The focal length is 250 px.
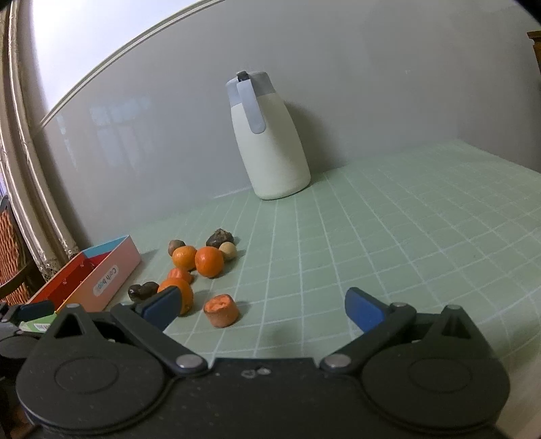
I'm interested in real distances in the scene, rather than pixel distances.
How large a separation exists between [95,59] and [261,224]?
2.508ft

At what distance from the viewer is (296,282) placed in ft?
0.82

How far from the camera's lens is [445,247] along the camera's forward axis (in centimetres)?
20.4

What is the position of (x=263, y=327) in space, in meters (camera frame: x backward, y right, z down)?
(-0.205, -0.001, 0.084)

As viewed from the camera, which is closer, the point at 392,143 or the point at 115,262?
the point at 115,262

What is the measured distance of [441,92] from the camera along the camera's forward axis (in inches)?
18.05

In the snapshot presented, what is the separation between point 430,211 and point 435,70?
18.72 inches

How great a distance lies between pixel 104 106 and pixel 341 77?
2.214 ft

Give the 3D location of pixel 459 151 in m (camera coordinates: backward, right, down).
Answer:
(-0.431, 0.448, -0.183)

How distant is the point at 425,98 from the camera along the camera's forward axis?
47.7 cm

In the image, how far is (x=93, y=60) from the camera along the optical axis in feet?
1.72

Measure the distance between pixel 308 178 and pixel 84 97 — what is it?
0.75 meters

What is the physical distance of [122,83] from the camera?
0.55 metres

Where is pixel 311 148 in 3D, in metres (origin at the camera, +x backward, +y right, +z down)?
(-0.577, 0.112, -0.198)

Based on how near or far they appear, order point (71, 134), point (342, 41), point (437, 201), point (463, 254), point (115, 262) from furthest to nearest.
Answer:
1. point (71, 134)
2. point (342, 41)
3. point (115, 262)
4. point (437, 201)
5. point (463, 254)

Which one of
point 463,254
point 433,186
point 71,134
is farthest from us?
point 71,134

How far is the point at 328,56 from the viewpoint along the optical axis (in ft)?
1.56

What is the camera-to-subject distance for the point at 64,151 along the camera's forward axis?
65.5 centimetres

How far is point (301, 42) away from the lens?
0.47 meters

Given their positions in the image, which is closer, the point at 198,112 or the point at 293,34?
the point at 293,34

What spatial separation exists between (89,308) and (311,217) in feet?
1.21

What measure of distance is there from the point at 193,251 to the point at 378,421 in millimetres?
336

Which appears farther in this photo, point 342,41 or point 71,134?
point 71,134
